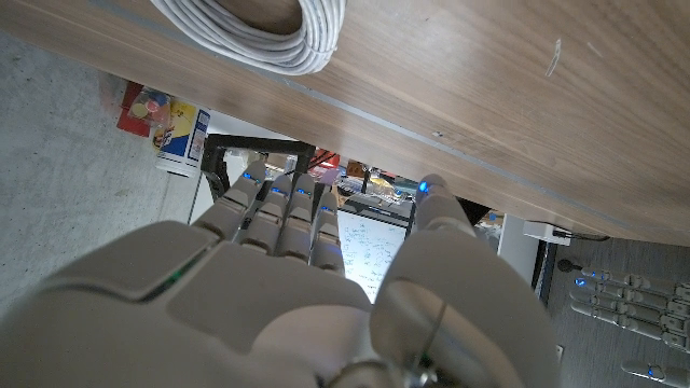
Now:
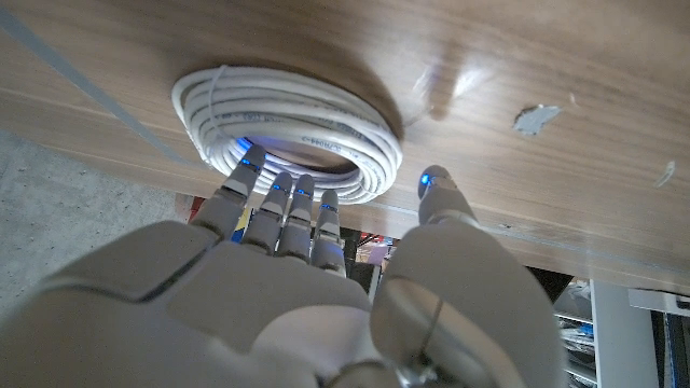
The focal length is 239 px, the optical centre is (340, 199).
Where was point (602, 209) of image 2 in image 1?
[510, 110]
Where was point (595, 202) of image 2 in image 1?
[506, 98]
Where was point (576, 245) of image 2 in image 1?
[491, 162]
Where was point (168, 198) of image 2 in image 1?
[89, 81]
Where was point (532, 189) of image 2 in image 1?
[459, 76]
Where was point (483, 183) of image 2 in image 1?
[420, 66]
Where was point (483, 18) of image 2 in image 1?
out of view
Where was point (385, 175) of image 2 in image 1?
[326, 18]
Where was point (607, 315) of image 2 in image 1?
[508, 250]
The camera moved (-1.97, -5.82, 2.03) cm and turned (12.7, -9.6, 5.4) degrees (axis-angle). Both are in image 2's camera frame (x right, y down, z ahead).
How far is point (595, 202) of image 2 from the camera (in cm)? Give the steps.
Match in image 1: (506, 98)
Lens distortion: small, but non-square pixels can throw off triangulation
Estimated depth ≈ 19.7 cm
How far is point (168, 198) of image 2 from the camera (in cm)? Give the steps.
Match in image 1: (89, 81)
Lens distortion: small, but non-square pixels can throw off triangulation
Estimated depth ≈ 70.0 cm
